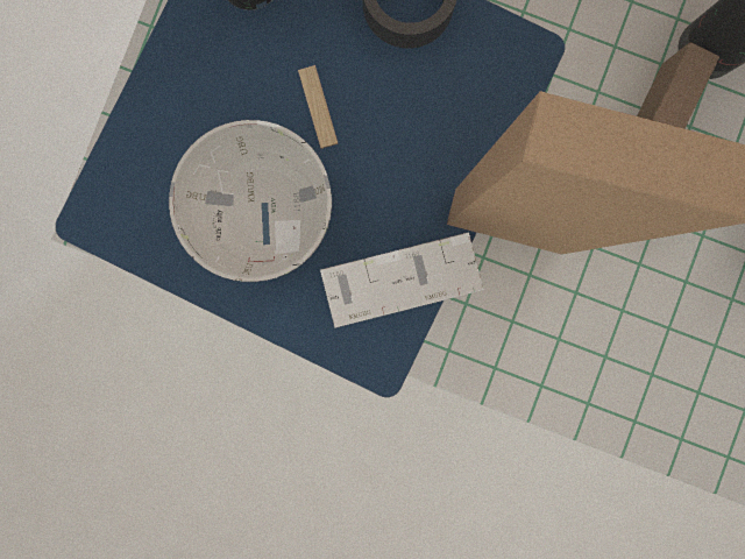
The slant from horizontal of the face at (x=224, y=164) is 49°.
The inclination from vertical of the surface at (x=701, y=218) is 0°.
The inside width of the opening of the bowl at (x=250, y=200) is 144 millimeters.
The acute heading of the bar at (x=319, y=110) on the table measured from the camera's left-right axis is 74°.
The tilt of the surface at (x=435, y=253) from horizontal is 0°.
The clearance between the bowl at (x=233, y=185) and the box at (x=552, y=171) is 119 millimeters.
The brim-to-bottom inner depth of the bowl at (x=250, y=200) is 52 millimeters.
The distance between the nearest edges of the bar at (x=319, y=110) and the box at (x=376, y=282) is 135 millimeters.
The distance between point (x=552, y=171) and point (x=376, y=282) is 162 millimeters.
